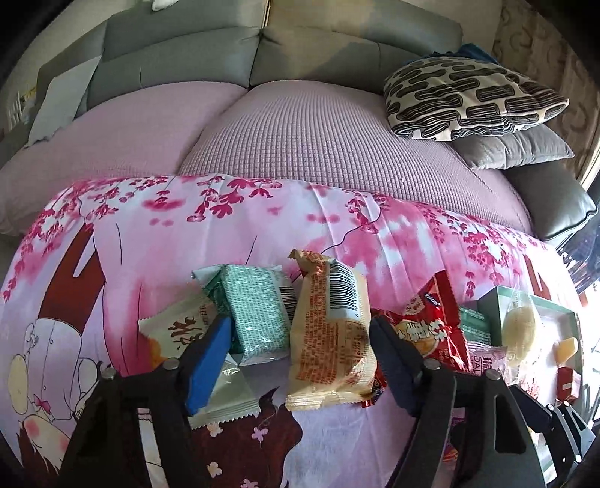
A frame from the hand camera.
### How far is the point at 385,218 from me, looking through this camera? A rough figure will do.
23 cm

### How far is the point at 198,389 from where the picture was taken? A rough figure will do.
7 cm

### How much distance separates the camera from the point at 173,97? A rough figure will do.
44 cm

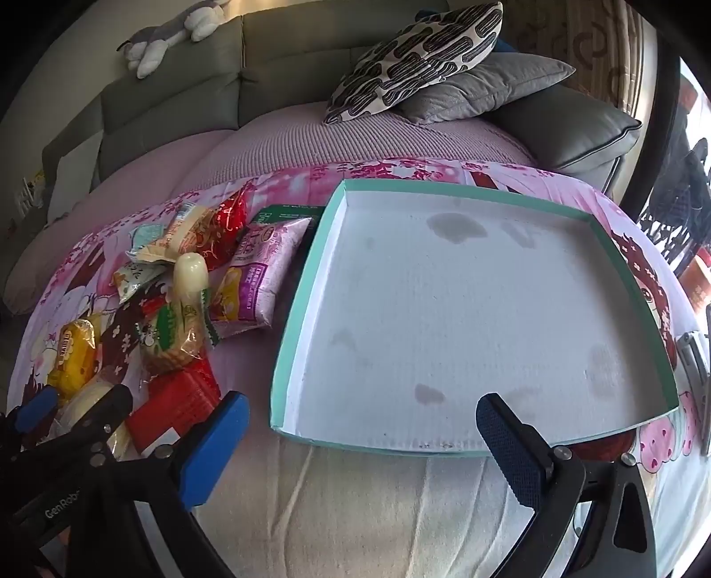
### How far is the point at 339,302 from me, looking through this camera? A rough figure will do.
19 cm

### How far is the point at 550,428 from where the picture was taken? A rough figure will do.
13 cm

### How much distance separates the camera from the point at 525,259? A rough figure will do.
21 cm

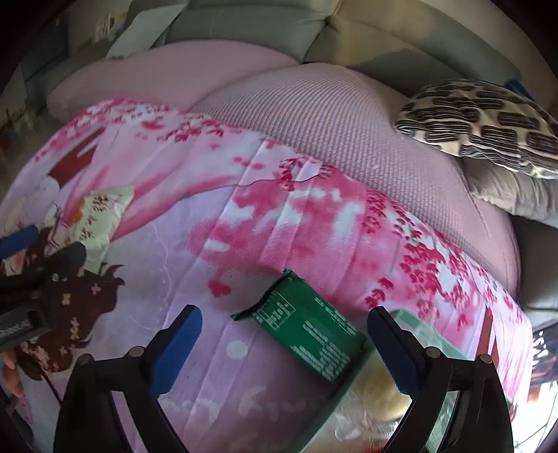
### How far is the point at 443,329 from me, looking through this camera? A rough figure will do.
15 cm

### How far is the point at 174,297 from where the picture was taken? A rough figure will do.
14 cm

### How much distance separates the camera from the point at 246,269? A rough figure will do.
16 cm

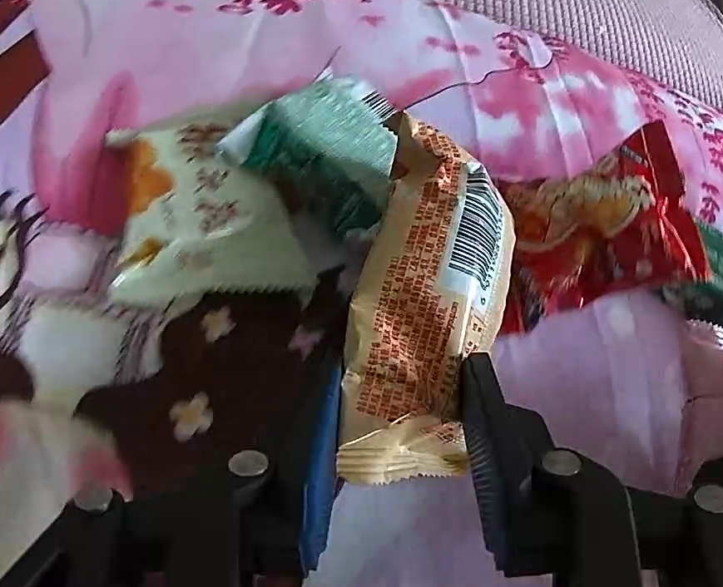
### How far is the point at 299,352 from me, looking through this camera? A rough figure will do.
16 cm

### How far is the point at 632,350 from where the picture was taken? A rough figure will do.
18 cm

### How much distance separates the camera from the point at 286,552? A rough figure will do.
7 cm

